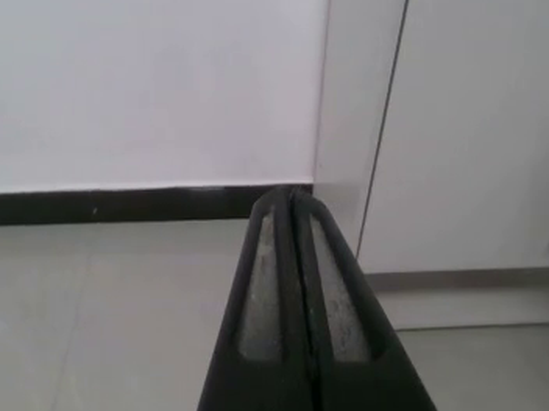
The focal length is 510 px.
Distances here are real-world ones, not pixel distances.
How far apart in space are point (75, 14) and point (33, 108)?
0.433 ft

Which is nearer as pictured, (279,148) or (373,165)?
(373,165)

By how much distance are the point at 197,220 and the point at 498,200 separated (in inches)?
15.71

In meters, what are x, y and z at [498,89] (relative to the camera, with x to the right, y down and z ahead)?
(0.173, -0.090, 0.409)

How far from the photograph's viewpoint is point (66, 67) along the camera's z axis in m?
0.586

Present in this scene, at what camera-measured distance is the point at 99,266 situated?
0.658 metres

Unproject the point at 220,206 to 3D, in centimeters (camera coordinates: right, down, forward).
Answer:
(-7.7, 0.2, 71.7)

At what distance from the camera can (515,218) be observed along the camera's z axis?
0.502 meters

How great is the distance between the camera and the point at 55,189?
681 millimetres

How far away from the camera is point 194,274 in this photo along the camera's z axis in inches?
25.79

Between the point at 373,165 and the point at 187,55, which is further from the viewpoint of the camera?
the point at 187,55

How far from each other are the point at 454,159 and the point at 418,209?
58 millimetres

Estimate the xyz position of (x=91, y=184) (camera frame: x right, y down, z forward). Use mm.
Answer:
(-250, -28, 682)

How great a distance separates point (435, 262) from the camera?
530 mm

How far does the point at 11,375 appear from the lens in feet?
1.783

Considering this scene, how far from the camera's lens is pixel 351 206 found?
49.4cm

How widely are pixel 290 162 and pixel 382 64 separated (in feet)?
1.067

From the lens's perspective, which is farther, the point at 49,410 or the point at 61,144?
the point at 61,144

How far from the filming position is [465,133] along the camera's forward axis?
43.1 centimetres

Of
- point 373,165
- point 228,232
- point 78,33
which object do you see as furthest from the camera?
point 228,232

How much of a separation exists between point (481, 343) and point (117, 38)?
1.814 ft

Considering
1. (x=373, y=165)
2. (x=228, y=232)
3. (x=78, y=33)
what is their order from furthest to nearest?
(x=228, y=232) → (x=78, y=33) → (x=373, y=165)

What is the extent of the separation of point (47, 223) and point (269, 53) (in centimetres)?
38.5
